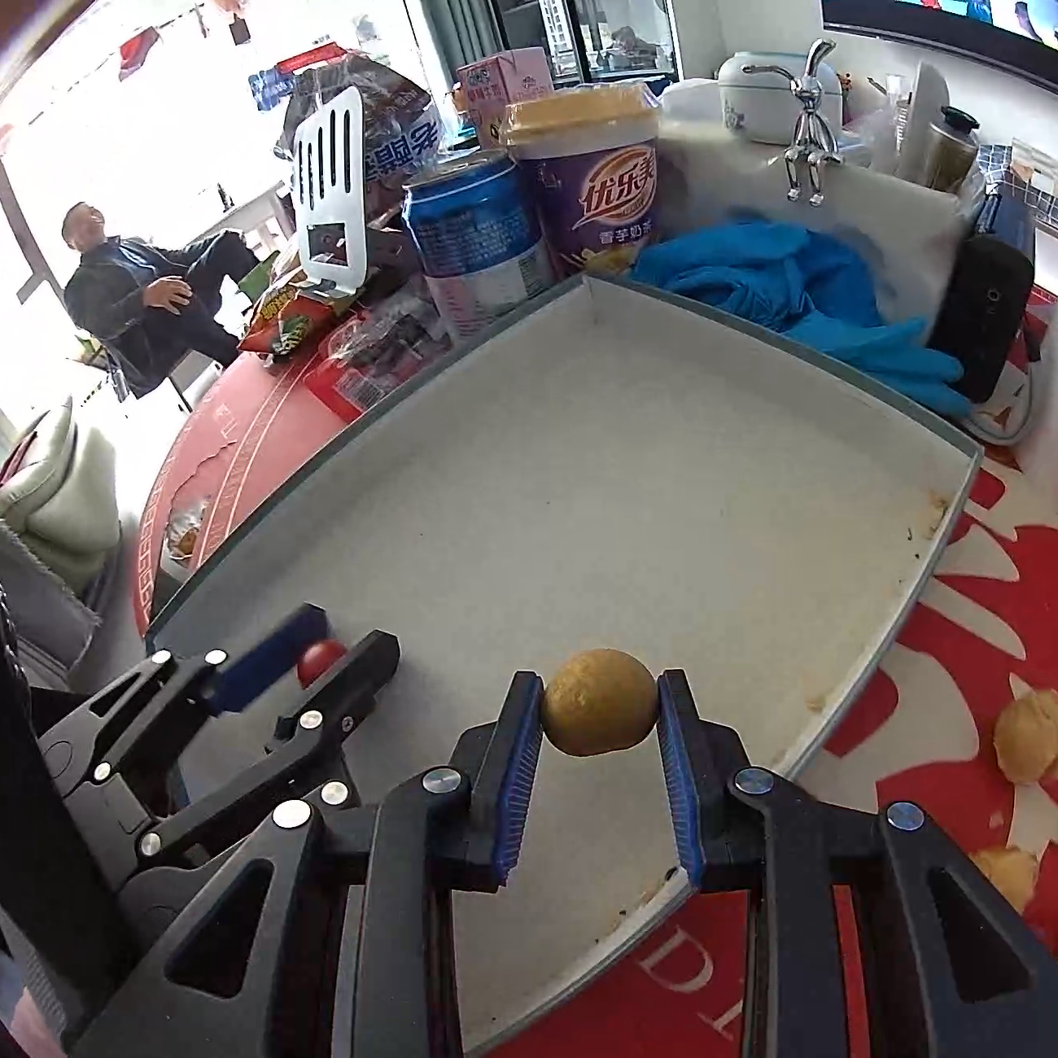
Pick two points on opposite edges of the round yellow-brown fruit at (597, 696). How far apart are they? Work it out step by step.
Actual size ~ 2.4 cm
Edges: (590, 650), (607, 754)
Size in the image = sqrt((607 - 590)**2 + (754 - 650)**2) = 105 px
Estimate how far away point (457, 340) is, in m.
0.240
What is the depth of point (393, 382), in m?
0.253
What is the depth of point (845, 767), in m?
0.125
